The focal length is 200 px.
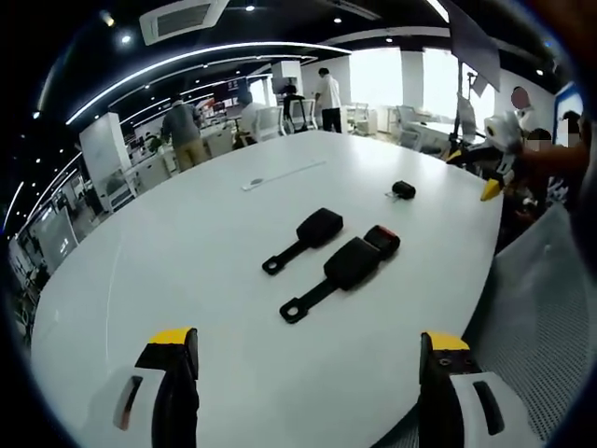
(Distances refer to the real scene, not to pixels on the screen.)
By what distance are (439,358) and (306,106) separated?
3466mm

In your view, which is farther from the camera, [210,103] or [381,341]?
[210,103]

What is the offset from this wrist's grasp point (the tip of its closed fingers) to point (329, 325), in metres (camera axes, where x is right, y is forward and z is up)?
(0.026, 0.111, -0.052)

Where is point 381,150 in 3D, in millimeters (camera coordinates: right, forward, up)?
(312, 714, 350)

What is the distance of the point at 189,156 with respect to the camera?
201.5 centimetres

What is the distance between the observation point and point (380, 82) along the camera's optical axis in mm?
3203

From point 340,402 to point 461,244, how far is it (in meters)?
0.34

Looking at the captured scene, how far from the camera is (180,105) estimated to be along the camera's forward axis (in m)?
1.66

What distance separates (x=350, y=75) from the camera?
3.49 metres

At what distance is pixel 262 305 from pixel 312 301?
69 mm

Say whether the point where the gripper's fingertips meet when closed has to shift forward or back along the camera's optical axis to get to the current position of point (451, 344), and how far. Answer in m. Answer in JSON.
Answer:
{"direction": "back", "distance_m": 0.048}

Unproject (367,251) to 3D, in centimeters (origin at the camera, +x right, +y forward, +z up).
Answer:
(8.8, 26.9, -2.2)

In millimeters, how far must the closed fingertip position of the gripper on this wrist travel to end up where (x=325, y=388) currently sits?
119

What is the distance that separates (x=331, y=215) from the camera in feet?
1.13

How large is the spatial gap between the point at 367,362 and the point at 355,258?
0.460 ft

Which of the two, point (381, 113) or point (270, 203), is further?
point (381, 113)

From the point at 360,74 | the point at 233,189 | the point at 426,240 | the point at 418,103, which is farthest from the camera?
the point at 360,74

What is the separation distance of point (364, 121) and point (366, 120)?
0.09 m

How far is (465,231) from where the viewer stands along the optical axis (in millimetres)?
319

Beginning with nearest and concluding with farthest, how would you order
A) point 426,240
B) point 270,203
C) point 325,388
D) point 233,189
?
point 325,388
point 426,240
point 270,203
point 233,189

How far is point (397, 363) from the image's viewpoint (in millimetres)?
174

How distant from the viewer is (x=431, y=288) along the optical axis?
0.24 m

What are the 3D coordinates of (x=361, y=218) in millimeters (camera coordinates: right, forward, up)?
(110, 379, 34)

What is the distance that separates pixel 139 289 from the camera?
0.931ft

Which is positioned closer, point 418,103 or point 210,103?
point 418,103

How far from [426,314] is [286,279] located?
208 mm

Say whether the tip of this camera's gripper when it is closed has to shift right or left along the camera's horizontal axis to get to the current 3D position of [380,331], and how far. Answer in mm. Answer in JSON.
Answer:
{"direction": "right", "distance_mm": 87}
